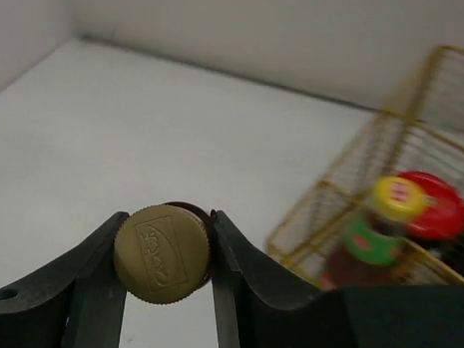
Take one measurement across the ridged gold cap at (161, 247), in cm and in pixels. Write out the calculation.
Physical size ≈ 2.7 cm
Edge pixels: (161, 204), (161, 304)
Apparent size = 304 − 204 = 100 px
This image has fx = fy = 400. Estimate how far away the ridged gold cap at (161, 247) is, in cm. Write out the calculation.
Depth = focal length × physical size ÷ apparent size = 400 × 2.7 ÷ 100 = 10.8 cm
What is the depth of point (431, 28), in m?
0.542
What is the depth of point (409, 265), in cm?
29.9
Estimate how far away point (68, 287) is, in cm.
7.9
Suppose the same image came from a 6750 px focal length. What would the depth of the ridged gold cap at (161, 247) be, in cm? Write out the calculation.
Depth = focal length × physical size ÷ apparent size = 6750 × 2.7 ÷ 100 = 182.2 cm
